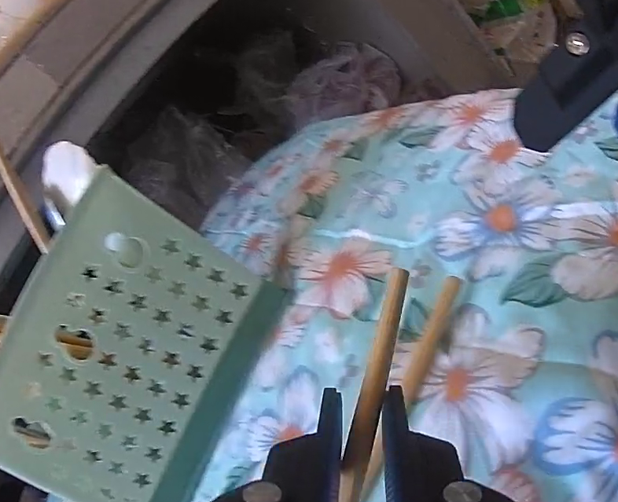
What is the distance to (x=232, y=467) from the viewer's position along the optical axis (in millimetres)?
235

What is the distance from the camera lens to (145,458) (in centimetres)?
25.6

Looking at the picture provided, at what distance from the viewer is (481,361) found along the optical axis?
17.0 centimetres

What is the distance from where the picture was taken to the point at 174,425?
0.27 metres

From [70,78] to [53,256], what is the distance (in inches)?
9.17

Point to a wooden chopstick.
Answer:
[380, 350]

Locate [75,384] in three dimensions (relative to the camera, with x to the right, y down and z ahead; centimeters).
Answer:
(-13.3, 7.2, 24.1)

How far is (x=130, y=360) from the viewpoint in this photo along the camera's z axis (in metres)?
0.26

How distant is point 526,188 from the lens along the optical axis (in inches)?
8.49

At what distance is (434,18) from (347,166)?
43.8 centimetres

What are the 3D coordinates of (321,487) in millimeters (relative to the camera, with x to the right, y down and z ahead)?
(1, 43, 80)

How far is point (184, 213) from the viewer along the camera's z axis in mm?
631

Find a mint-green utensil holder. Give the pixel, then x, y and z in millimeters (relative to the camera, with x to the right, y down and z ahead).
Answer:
[125, 358], at (-106, 59, 257)

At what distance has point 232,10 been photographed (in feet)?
2.53

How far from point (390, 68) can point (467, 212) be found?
54.1cm

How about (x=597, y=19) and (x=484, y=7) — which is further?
(x=484, y=7)

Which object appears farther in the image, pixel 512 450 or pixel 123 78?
pixel 123 78

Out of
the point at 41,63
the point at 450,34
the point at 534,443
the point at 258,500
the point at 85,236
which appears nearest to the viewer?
the point at 258,500

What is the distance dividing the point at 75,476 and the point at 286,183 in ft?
0.96
